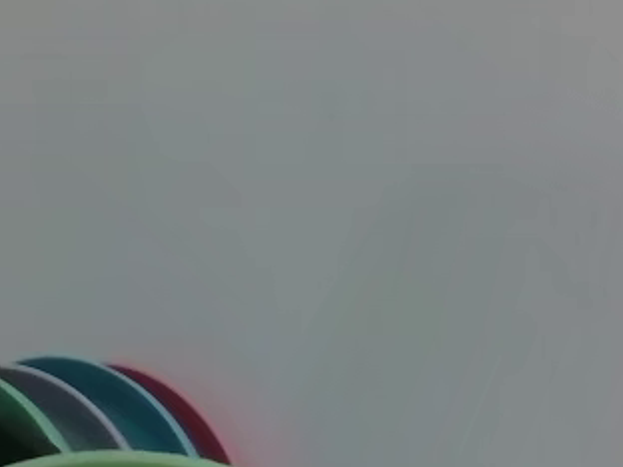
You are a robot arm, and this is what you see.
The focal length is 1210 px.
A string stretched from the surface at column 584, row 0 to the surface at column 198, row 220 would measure 20.3 centimetres.
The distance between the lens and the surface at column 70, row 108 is 63.3 centimetres.
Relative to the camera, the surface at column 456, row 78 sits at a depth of 52.8 centimetres.
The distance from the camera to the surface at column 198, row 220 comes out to 58.4 centimetres.
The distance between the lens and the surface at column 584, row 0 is 50.5 centimetres.
